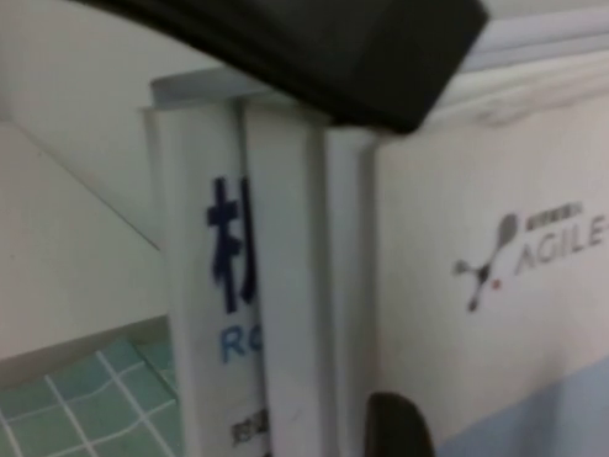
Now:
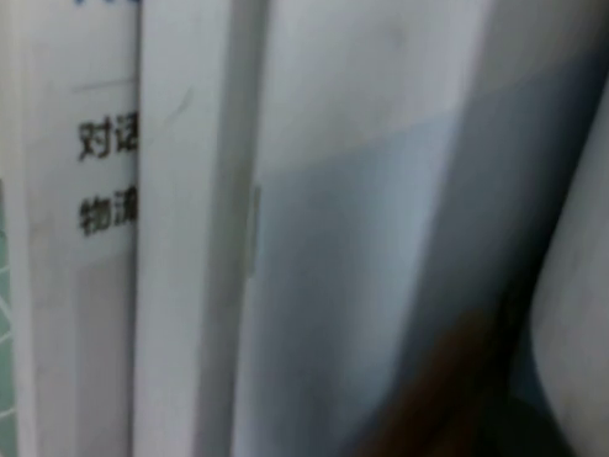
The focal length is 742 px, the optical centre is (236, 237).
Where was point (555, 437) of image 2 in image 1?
on the gripper
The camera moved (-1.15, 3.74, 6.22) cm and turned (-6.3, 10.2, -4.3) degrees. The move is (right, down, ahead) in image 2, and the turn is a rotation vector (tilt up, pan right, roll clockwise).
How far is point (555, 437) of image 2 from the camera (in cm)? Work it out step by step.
In image 1: it moves with the camera, so can't triangulate
Depth: about 9.6 cm
